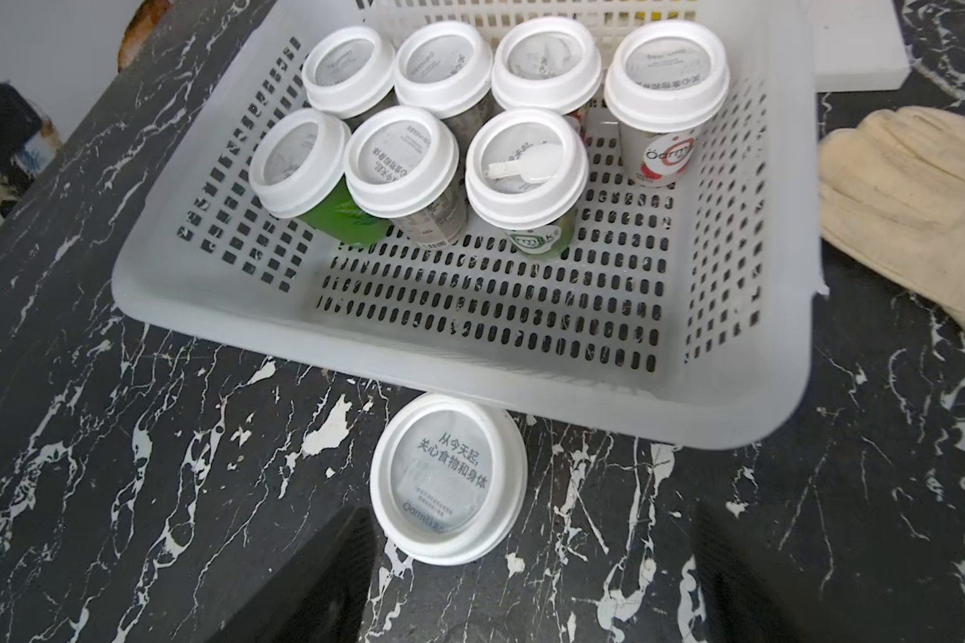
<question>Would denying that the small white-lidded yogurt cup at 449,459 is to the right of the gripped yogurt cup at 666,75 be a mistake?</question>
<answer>no</answer>
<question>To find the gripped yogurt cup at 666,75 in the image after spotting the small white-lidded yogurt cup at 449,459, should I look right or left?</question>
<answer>right</answer>
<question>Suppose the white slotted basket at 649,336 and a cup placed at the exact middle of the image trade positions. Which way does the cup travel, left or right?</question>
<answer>right</answer>
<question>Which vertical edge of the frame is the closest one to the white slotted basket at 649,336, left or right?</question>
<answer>right</answer>
